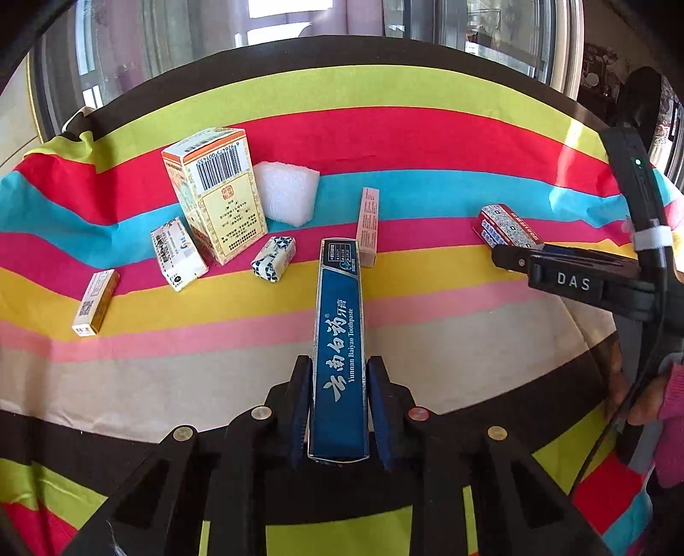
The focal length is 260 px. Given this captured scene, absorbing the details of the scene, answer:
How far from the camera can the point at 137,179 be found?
221 millimetres

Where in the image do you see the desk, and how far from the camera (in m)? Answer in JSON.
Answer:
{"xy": [428, 141], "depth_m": 0.220}

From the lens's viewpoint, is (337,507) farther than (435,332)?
No

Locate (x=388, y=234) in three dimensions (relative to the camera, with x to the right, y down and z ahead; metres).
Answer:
(0.042, -0.049, 0.218)

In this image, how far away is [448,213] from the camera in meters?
0.236

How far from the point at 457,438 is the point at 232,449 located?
0.065 m

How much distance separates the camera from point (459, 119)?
0.200 metres

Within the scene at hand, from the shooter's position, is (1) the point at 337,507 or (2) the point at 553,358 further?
(2) the point at 553,358

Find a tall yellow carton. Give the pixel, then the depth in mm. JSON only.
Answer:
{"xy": [216, 195], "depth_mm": 167}

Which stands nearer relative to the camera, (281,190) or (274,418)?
(274,418)

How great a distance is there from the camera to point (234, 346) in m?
0.156

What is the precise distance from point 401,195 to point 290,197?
4.28 inches

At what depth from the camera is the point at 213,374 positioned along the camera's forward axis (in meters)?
0.144

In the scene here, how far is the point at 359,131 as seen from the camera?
0.215 meters

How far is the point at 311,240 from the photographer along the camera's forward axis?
8.47 inches

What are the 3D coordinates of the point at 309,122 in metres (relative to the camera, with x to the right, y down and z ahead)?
(-0.027, -0.158, 0.209)

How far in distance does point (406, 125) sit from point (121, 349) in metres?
0.316

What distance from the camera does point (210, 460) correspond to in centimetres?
6.3

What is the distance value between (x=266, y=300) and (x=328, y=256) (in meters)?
0.059
